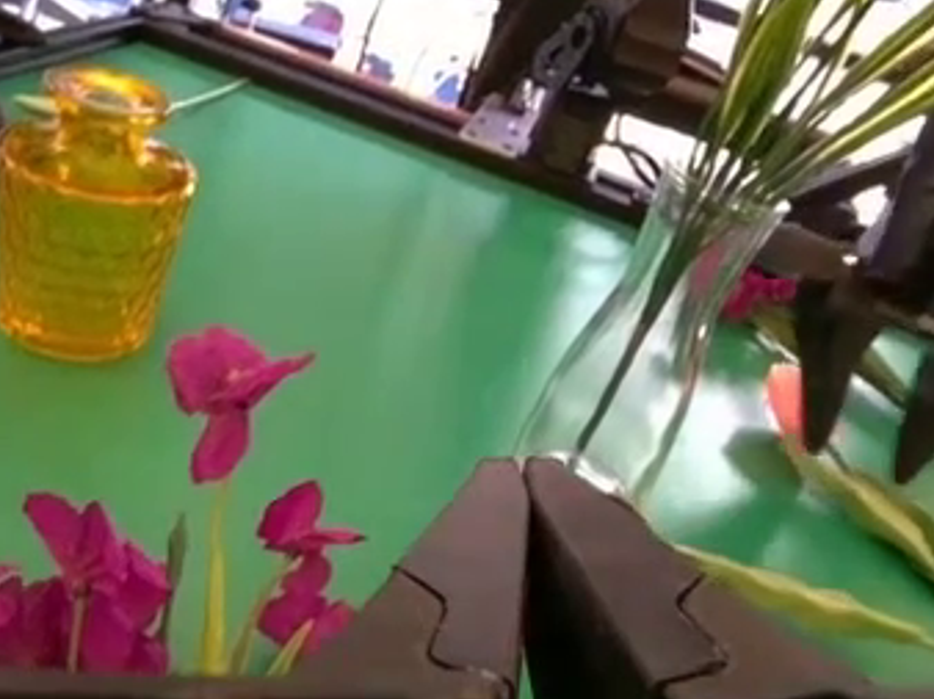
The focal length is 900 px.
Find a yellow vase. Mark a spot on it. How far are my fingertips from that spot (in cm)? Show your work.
Where the fingertips would meet: pixel (499, 499), depth ≈ 11.0 cm
Yellow vase: pixel (92, 192), depth ≈ 32.4 cm
Ahead = object depth − fingertip depth = 32.4 − 11.0 = 21.4 cm
Right of the fingertips ≈ -12.8 cm
Down from the fingertips ≈ -7.4 cm
Total distance = √(ahead² + right² + down²) = √(21.4² + (-12.8)² + (-7.4)²) = 26.0 cm
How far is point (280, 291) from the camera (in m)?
0.457
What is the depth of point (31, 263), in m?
0.331
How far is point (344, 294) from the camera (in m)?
0.476
